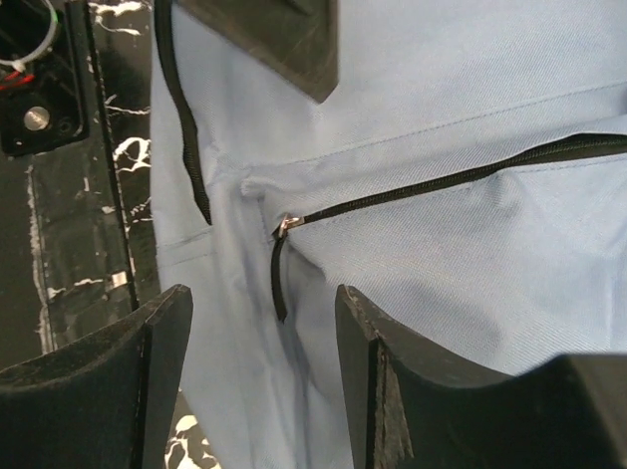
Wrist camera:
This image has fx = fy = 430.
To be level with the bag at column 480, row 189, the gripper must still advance 2.9 inches.
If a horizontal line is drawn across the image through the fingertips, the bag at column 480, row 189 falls above it.
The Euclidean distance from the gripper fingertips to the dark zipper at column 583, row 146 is 7.1 inches.
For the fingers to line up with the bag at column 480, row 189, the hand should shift 4.2 inches to the right.
